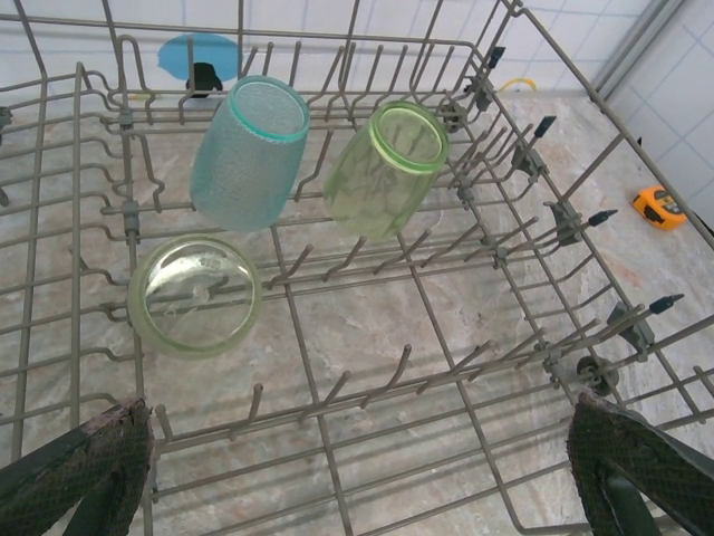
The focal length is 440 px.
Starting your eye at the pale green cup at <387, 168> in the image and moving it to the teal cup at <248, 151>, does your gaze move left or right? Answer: Left
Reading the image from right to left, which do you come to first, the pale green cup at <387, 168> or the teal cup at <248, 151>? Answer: The pale green cup
